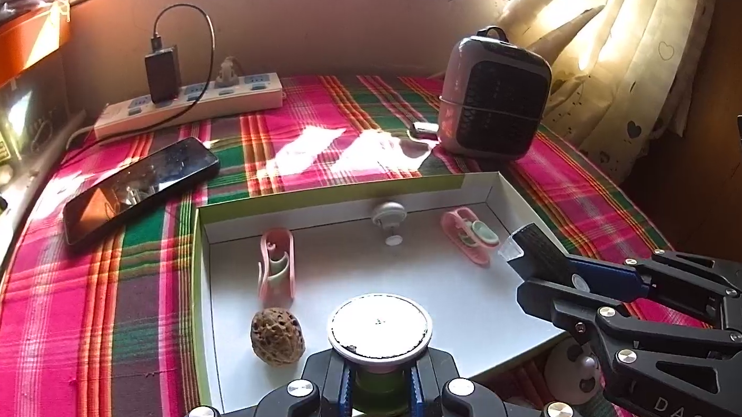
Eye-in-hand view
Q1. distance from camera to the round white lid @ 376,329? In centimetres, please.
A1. 9.8 centimetres

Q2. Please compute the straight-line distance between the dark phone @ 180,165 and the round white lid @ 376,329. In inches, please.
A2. 9.9 inches

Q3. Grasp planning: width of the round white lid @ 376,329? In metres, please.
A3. 0.032 metres

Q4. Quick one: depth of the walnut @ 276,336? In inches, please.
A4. 5.7 inches

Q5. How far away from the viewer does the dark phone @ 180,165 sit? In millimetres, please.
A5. 247 millimetres

